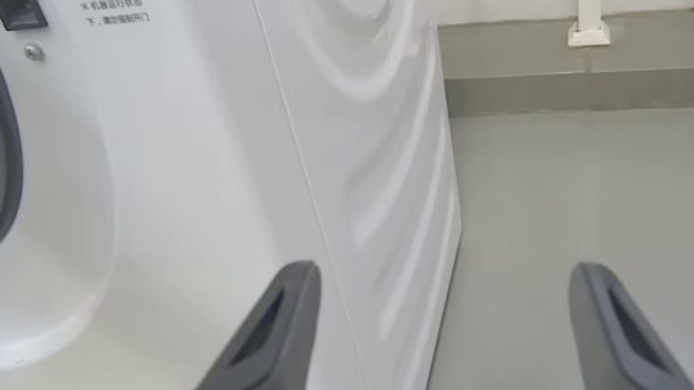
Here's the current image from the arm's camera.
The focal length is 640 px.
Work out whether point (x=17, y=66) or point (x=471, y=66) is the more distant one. point (x=471, y=66)
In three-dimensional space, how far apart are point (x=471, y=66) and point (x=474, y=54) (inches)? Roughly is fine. 2
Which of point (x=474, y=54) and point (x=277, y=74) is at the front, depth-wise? point (x=277, y=74)
